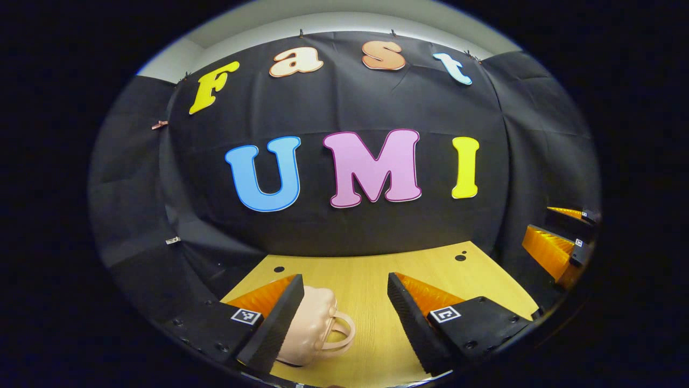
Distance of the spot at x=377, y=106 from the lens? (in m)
Its depth is about 0.547 m.
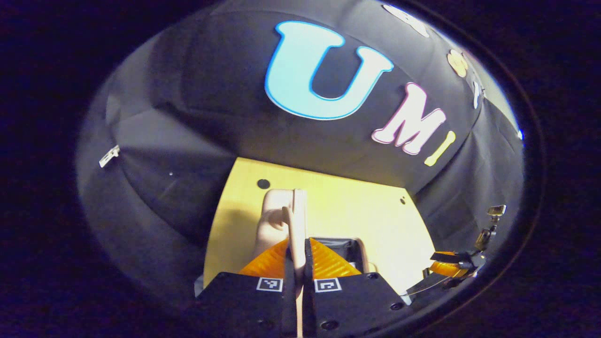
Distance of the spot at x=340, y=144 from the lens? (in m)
Its depth is about 0.522 m.
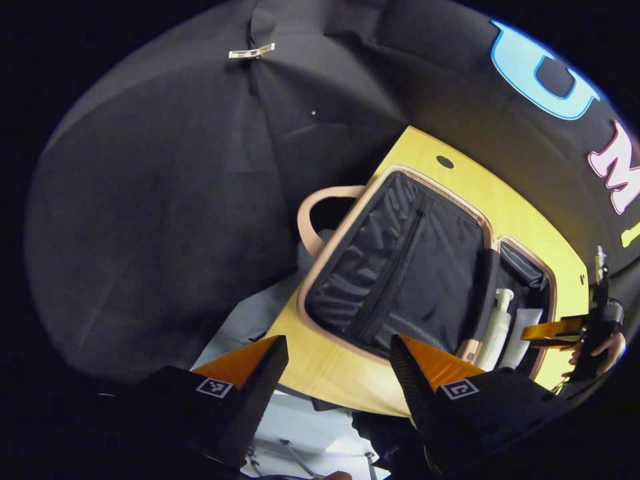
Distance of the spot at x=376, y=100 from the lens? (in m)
Its depth is about 0.456 m.
